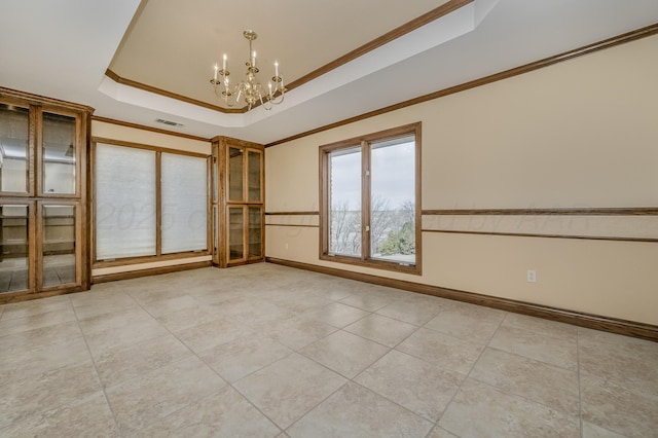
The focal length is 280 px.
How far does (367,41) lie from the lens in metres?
3.04

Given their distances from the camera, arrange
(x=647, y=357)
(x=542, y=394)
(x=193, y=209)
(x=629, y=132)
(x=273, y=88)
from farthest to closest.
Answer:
(x=193, y=209)
(x=273, y=88)
(x=629, y=132)
(x=647, y=357)
(x=542, y=394)

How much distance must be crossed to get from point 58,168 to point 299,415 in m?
4.61

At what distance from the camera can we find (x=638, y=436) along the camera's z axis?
1386 millimetres

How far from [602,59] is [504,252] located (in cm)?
201

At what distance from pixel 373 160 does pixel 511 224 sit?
7.16 feet

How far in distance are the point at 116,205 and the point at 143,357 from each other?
3529 mm

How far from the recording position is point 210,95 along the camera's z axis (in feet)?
14.3

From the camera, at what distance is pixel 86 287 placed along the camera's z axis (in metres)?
4.03

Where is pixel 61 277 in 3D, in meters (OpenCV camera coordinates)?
(-3.67, 0.79, 3.87)

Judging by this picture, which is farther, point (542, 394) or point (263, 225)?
point (263, 225)

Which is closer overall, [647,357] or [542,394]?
[542,394]

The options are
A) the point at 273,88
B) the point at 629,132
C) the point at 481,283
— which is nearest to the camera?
the point at 629,132

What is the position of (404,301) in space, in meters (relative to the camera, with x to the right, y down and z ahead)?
(0.93, 1.01, 3.46)

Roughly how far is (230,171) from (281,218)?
4.61 feet

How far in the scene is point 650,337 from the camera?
240cm

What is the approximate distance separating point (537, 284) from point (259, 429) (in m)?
2.96

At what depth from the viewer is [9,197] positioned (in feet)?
11.5

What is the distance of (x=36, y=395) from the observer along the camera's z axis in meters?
1.70

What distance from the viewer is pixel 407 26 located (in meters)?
2.76

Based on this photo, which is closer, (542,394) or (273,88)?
(542,394)

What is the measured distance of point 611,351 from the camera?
221 cm

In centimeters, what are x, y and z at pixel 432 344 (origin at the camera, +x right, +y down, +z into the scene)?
(85, 103, 232)
